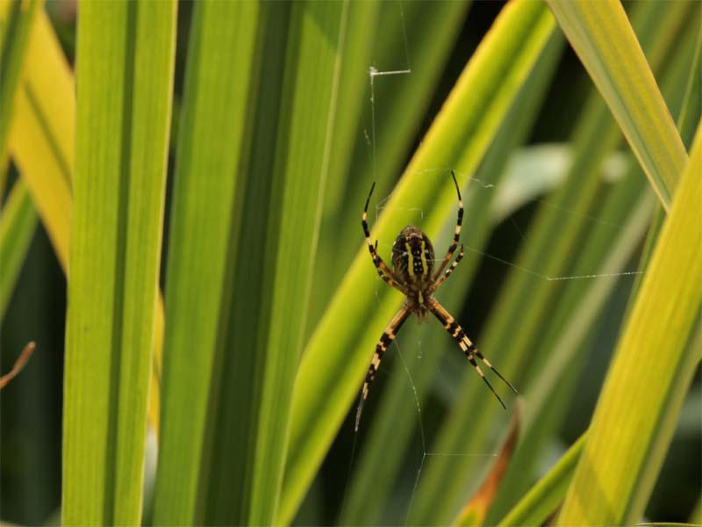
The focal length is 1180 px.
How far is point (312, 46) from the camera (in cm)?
12.6
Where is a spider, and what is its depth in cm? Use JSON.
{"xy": [419, 292], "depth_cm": 19.2}
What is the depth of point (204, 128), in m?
0.126
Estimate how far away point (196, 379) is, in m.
0.129
